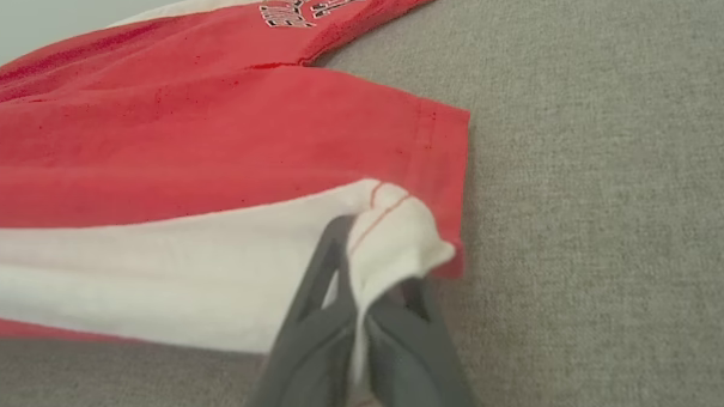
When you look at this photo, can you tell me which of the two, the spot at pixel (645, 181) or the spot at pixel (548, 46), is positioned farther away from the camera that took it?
the spot at pixel (548, 46)
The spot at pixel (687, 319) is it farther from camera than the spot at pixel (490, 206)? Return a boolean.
false
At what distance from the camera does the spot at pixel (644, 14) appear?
22.6 cm
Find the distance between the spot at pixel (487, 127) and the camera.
21.0 cm
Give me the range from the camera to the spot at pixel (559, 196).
17.5 cm
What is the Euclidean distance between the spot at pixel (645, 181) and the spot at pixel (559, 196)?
2.5 cm
